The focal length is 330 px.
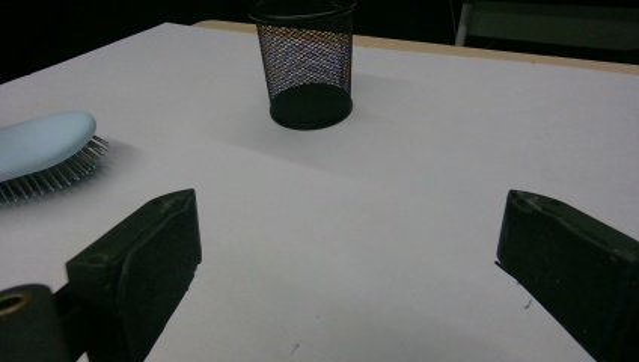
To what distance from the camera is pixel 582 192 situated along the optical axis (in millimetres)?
224

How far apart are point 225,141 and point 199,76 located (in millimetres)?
160

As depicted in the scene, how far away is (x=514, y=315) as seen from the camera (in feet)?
0.54

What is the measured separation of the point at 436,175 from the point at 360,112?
109 mm

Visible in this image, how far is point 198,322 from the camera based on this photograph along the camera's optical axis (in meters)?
0.17

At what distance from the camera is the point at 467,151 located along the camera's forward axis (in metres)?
0.26

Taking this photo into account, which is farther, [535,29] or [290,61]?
[535,29]

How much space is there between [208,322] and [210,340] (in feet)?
0.03

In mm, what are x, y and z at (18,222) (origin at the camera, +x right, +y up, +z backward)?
(-220, -31, -239)

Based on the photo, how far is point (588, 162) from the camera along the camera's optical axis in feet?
0.81

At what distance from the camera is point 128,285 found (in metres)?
0.06

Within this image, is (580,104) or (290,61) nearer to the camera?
(290,61)

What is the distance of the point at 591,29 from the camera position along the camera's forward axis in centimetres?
128.3

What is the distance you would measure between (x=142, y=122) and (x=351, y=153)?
0.727 feet

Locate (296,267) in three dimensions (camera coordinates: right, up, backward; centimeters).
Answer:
(-1.3, -5.2, -19.5)

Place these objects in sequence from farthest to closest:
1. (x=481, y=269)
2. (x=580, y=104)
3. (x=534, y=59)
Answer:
(x=534, y=59) > (x=580, y=104) > (x=481, y=269)

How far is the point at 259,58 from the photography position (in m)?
0.44
